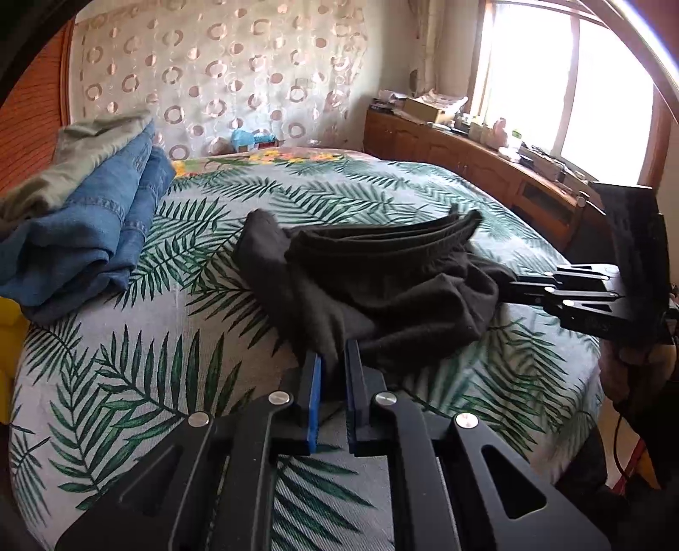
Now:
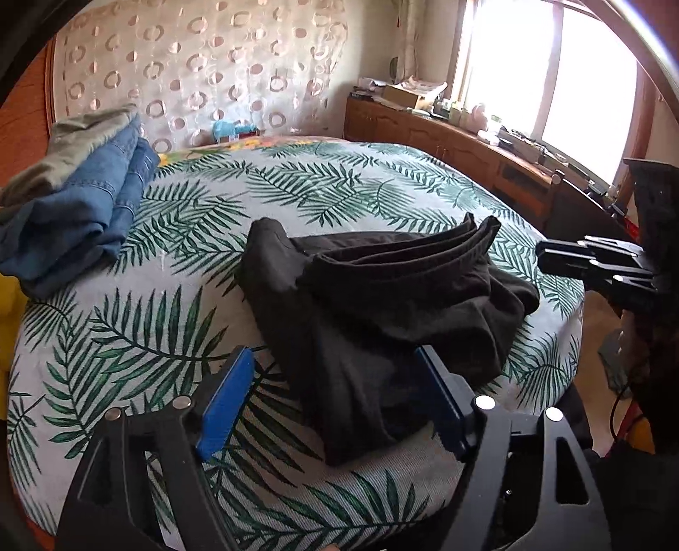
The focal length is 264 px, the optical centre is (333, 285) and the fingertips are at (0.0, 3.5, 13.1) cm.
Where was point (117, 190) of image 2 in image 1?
[126, 209]
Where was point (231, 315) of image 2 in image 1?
[258, 375]
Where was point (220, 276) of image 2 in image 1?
[244, 323]
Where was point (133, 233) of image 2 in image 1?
[145, 258]
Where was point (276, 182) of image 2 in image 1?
[304, 205]
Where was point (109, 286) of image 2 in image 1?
[116, 321]
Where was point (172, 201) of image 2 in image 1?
[188, 222]
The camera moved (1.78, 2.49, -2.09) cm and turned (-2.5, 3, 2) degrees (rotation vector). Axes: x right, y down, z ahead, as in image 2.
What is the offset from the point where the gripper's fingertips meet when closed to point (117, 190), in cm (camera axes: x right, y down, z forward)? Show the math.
Same point in image 1: (126, 209)
Lens distortion: too large to triangulate
Depth by eye ≈ 17.3 cm
Right of the camera ≈ -20.3 cm
Down from the camera ≈ -9.0 cm
Offset = (right, down, depth) − fingertips = (-20.3, -9.0, 17.3) − (0.0, 3.5, 13.1) = (-20.3, -12.5, 4.2) cm
Would closing now pinch that exact spot? no
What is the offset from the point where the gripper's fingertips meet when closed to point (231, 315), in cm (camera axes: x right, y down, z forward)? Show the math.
Same point in image 1: (258, 375)
Lens distortion: too large to triangulate
Depth by eye ≈ 15.5 cm
Right of the camera ≈ -6.4 cm
Down from the camera ≈ 1.8 cm
Offset = (right, down, depth) − fingertips = (-6.4, 1.8, 15.5) − (0.0, 3.5, 13.1) = (-6.4, -1.7, 2.4) cm
Would closing now pinch that exact spot? no
